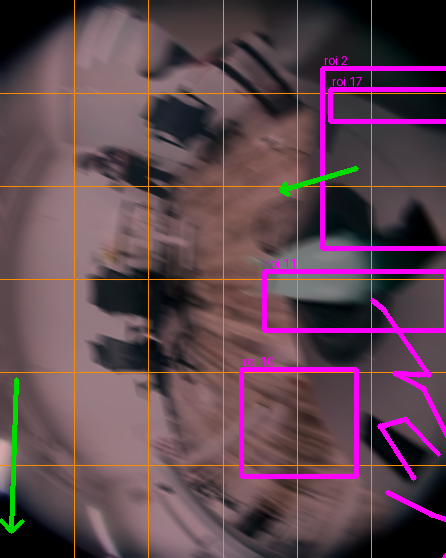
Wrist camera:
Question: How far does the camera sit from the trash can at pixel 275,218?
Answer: Around 74 cm

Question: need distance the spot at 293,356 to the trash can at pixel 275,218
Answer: Around 82 cm

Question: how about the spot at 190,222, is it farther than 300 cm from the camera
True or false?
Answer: False

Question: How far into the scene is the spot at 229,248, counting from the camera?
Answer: Around 102 cm

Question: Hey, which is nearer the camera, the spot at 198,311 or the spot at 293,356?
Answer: The spot at 293,356

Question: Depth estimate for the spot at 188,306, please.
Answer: Around 148 cm

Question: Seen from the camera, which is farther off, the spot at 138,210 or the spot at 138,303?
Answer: The spot at 138,210

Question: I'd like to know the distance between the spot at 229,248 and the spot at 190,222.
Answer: Around 83 cm

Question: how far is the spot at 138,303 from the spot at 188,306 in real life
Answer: Around 54 cm

